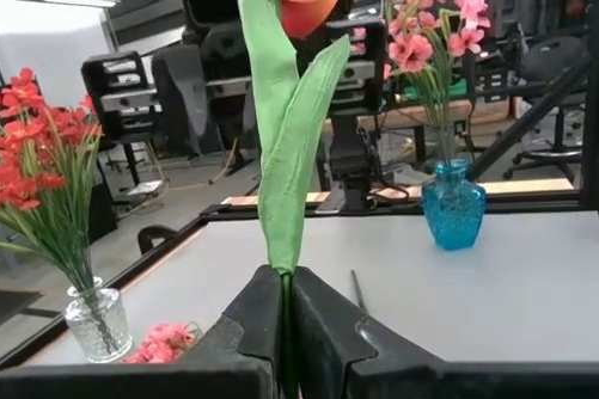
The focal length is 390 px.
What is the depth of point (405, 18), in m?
0.420
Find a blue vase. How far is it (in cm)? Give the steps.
Pixel: (453, 196)
Edge pixels: (447, 164), (463, 247)
Span in the image = sqrt((463 - 447)^2 + (247 - 164)^2) = 85 px
Actual span: about 12.5 cm
Distance from the camera = focal length * actual span / span in the image = 390 * 12.5 / 85 = 57.4 cm
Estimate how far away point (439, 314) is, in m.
0.448
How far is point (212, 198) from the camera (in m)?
4.129
